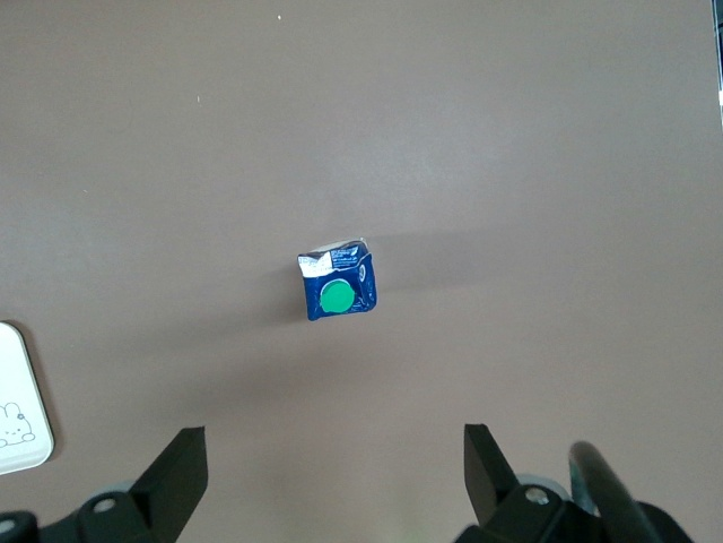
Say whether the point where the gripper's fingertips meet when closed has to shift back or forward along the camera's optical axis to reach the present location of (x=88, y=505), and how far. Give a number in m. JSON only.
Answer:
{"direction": "back", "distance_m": 0.061}

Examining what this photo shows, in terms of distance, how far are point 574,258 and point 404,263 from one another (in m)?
0.250

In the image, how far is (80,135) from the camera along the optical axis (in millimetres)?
596

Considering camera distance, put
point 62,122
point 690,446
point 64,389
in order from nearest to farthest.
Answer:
point 62,122
point 64,389
point 690,446

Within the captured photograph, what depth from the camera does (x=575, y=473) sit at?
167 mm

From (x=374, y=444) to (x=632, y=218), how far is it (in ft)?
1.660

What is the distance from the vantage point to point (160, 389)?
640mm

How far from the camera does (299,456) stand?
0.659m

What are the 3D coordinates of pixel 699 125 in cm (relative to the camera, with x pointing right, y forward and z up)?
(48.1, 62.1, 21.3)

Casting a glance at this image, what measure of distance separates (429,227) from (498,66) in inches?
9.55

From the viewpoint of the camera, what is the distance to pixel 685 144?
0.624 meters

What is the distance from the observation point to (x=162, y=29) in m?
0.584

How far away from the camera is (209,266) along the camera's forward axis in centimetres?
62.2

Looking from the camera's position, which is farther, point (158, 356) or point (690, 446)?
point (690, 446)

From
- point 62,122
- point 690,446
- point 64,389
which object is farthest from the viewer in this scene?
point 690,446

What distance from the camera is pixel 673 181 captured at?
62.9 centimetres

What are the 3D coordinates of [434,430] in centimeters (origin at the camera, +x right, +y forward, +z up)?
(10.6, 66.1, -23.8)

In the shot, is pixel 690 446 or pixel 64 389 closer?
pixel 64 389

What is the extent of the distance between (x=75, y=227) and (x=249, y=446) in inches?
15.82

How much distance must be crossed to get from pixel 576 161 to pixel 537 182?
6.4 centimetres

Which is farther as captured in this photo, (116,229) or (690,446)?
(690,446)

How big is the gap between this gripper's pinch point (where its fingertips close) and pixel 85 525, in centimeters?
8.5

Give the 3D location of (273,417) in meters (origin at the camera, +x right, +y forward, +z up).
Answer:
(-0.135, 0.651, -0.216)

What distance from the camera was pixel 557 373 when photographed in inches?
25.86

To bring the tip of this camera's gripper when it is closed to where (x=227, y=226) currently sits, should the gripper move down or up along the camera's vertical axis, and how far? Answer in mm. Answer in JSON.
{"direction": "up", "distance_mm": 125}

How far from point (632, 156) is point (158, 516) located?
28.01 inches

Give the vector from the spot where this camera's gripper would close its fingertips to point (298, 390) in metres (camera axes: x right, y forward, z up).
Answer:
(-0.086, 0.483, -0.114)
